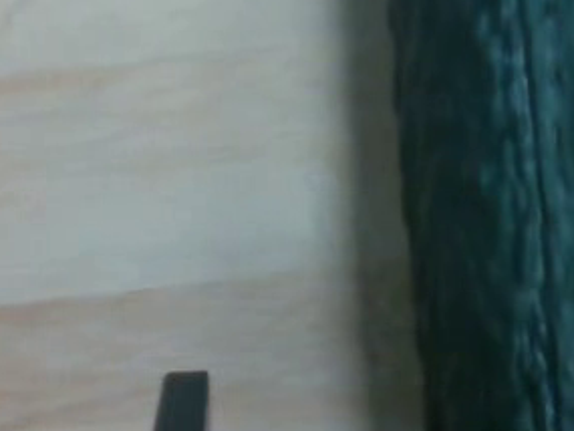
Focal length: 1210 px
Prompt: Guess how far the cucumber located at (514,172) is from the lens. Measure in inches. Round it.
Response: about 8 inches

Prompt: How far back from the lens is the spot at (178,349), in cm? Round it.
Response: about 23 centimeters

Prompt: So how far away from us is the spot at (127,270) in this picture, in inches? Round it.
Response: about 9 inches

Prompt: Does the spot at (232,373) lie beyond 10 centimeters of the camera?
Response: yep

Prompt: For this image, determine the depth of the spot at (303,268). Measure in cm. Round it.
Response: about 23 centimeters

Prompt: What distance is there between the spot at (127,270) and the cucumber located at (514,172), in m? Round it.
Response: about 0.08 meters

